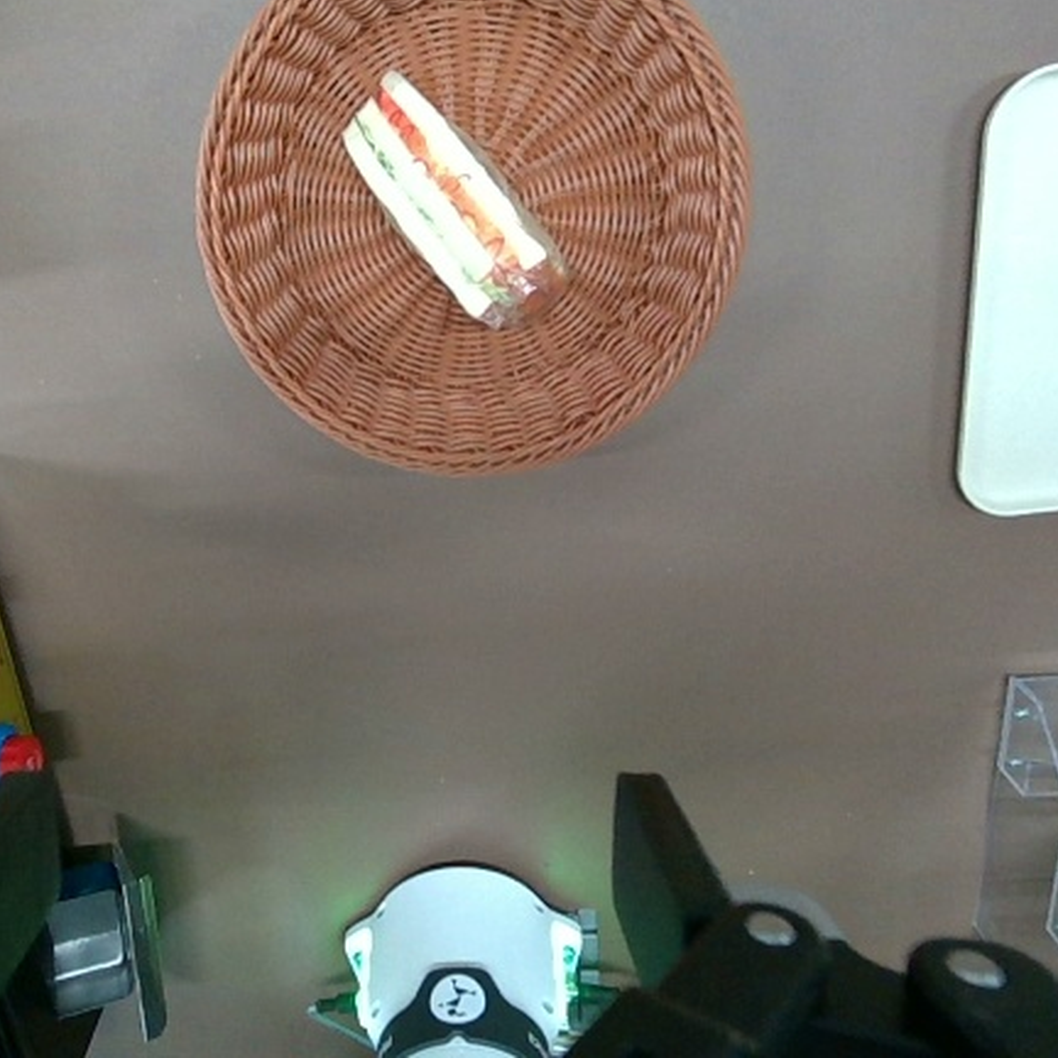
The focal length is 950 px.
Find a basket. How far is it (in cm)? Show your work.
Pixel: (530, 23)
Edges: (199, 188), (745, 188)
Apparent size = 745 − 199 = 546 px
Actual size ≈ 28.7 cm
Depth = focal length × actual size / apparent size = 950 × 28.7 / 546 = 49.9 cm
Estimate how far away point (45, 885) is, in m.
0.146
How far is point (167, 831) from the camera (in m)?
0.742
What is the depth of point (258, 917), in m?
0.769
